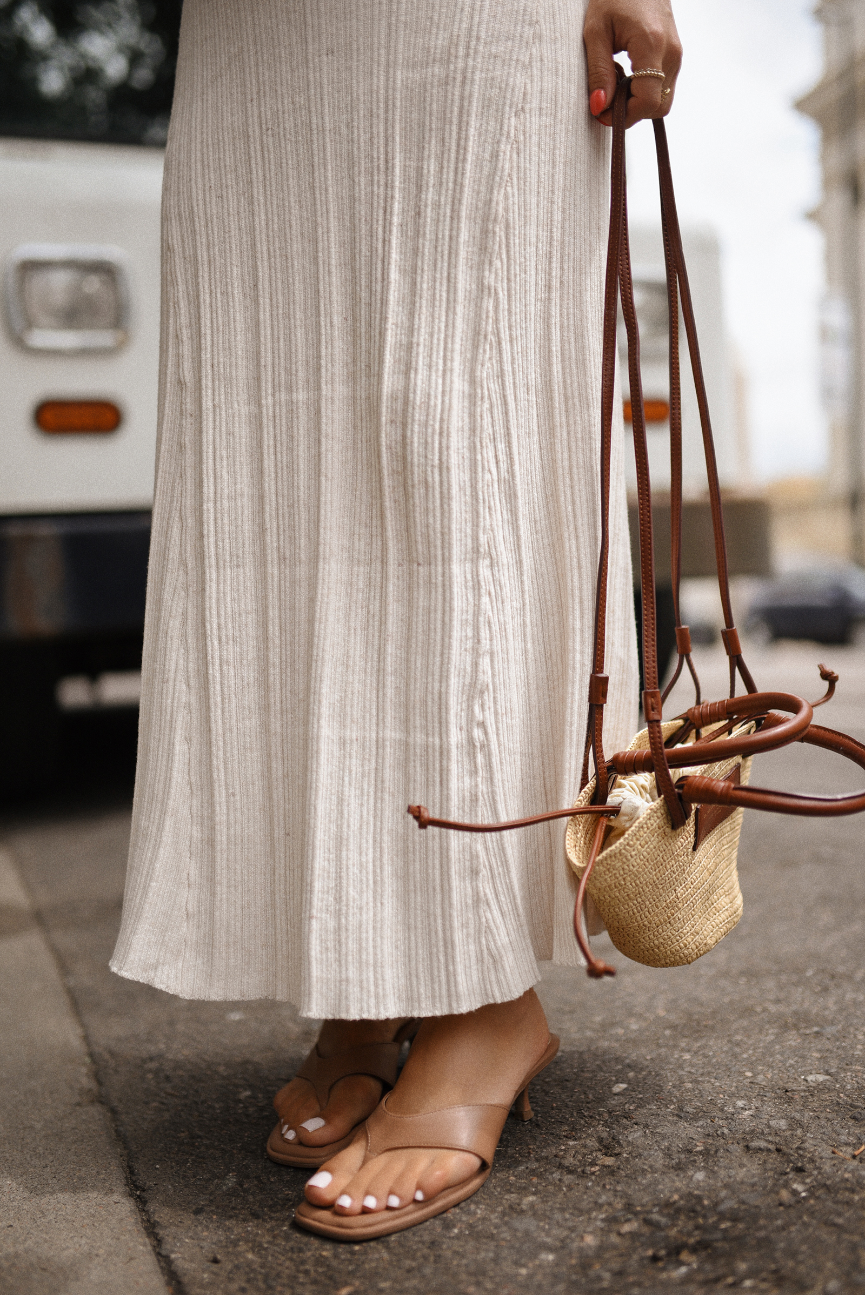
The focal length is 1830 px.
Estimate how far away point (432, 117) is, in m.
1.151
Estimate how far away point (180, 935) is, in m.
1.197
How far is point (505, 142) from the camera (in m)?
1.154
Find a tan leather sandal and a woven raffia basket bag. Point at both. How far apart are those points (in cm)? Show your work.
Tan leather sandal: pixel (424, 1136), depth ≈ 114.2 cm
Woven raffia basket bag: pixel (663, 876), depth ≈ 112.2 cm
Offset across the image ≈ 22.1 cm
Depth offset = 114.2 − 112.2 = 2.0 cm
Straight-line distance = √(offset across the image² + depth offset²) = √(22.1² + 2.0²) = 22.2 cm
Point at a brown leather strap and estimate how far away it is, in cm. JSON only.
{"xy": [646, 512], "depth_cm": 117.6}
